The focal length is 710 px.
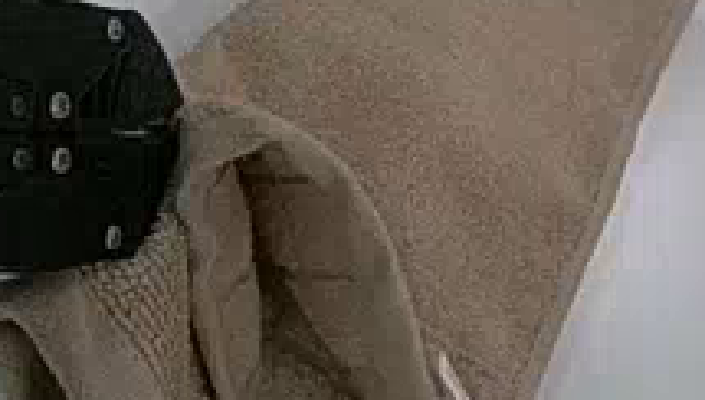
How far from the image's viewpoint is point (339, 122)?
26.9 cm

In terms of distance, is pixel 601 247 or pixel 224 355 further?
pixel 601 247

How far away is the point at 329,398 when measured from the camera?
0.23 metres

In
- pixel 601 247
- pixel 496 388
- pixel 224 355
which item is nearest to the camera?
pixel 224 355

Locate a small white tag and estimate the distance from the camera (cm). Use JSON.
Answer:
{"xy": [463, 398], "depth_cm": 24.1}

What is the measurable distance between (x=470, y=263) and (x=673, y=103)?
0.18 m

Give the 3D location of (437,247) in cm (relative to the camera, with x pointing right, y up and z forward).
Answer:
(3.2, -1.7, 26.3)

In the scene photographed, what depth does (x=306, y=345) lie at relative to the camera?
22.6 centimetres

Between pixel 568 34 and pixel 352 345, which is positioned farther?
pixel 568 34

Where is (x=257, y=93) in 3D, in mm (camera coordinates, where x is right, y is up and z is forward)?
(-35, 40, 266)

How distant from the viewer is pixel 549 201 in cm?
28.8

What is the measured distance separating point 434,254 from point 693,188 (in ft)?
0.53

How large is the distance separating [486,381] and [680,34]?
236 mm

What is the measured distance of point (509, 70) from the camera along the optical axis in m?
0.31

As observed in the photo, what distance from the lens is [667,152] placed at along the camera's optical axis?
34.5 centimetres

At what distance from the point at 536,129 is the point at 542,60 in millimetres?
42

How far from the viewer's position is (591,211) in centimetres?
29.6

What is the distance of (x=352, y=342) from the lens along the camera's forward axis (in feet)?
0.72
